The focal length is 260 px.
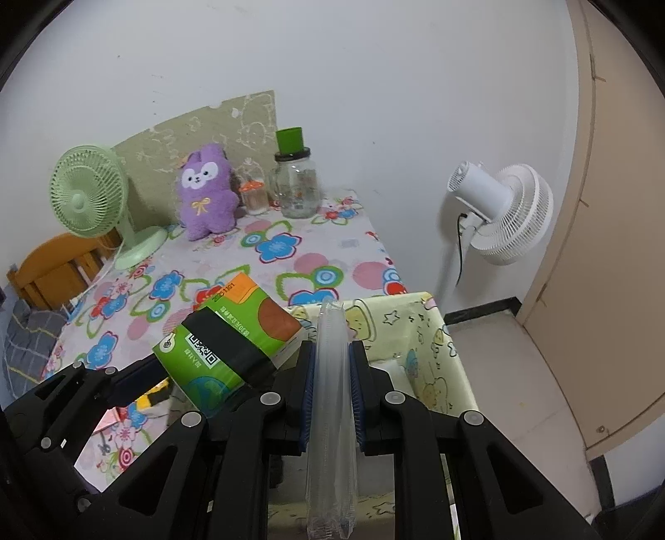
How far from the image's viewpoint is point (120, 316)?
1.147 ft

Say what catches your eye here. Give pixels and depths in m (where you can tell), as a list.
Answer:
- clear plastic packet [331,415]
- bin [440,353]: 0.163 m

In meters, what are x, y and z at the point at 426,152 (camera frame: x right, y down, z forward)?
(0.259, -0.356, 0.591)

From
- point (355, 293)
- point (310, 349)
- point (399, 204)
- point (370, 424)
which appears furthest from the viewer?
point (399, 204)

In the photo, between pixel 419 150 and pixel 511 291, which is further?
pixel 511 291

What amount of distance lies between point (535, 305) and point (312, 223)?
1146mm

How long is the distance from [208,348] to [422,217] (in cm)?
73.6

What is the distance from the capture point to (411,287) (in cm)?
91.4

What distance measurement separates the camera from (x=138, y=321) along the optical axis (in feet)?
1.106

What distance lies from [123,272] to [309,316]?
1.787 ft

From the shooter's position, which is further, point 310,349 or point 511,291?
point 511,291

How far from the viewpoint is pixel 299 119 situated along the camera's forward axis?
0.507m

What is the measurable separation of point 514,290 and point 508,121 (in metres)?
0.857

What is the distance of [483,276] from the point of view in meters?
0.963

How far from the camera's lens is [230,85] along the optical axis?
0.421 m

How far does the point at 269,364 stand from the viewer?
12.5cm

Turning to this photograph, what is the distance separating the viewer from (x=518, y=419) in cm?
74.7

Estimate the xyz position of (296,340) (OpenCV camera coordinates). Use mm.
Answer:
(-18, 30, 134)
